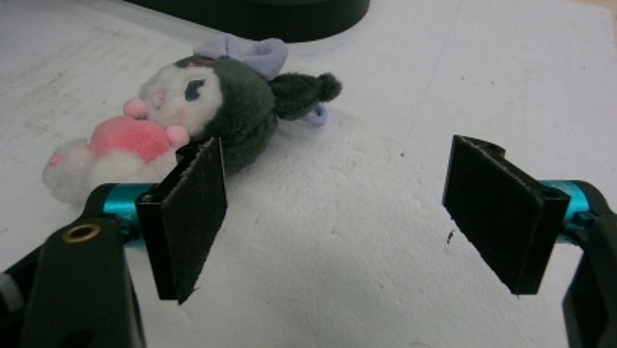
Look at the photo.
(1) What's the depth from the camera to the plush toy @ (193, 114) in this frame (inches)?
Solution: About 5.3 inches
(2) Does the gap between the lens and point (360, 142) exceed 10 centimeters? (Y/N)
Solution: Y
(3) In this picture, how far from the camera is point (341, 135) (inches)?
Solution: About 7.7 inches
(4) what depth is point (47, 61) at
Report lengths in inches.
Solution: About 9.2 inches
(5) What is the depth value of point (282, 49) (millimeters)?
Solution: About 163 millimeters
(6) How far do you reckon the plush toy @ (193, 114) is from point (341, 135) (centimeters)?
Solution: About 9.1 centimeters
